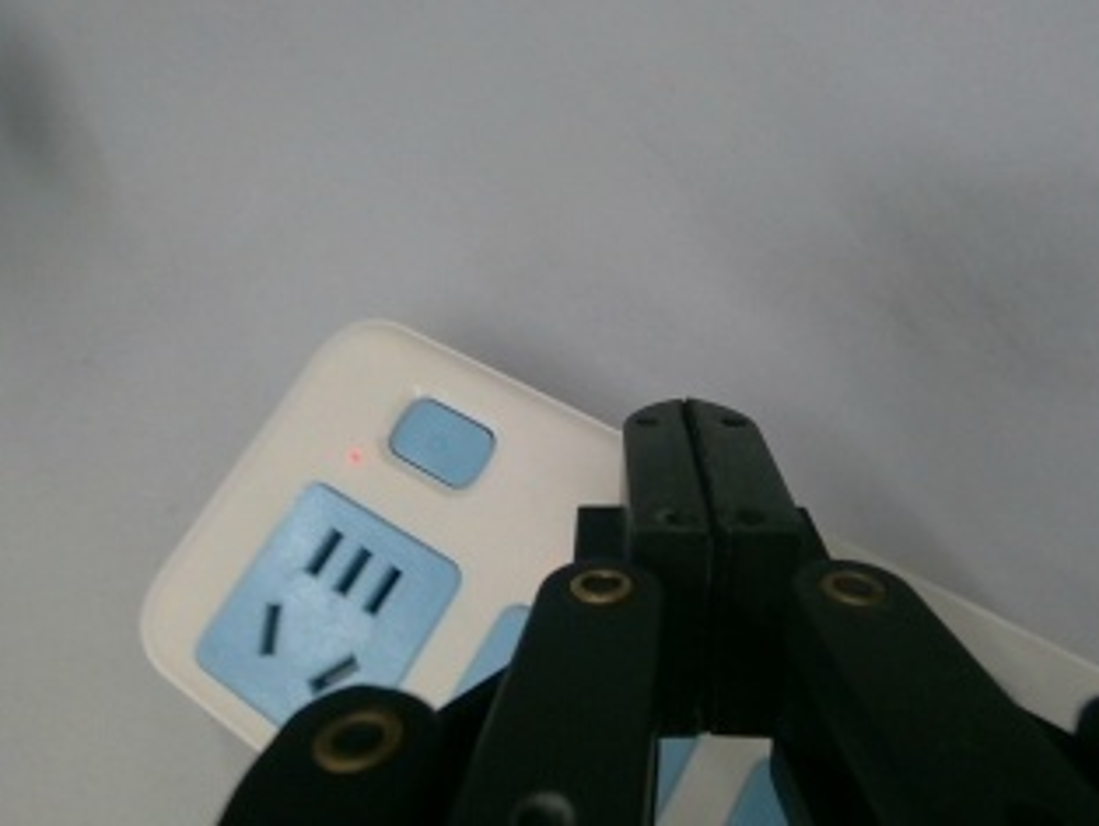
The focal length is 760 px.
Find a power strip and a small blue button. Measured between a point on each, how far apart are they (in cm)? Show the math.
Power strip: at (379, 537), depth: about 12.1 cm
Small blue button: at (442, 442), depth: about 12.5 cm
Gap across the image: about 1.7 cm
Depth gap = 12.5 - 12.1 = 0.4 cm
Distance = sqrt(gap across the image^2 + depth gap^2) = sqrt(1.7^2 + 0.4^2) = 1.7 cm
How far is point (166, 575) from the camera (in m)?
0.13
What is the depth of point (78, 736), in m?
0.15
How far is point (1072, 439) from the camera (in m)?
0.13
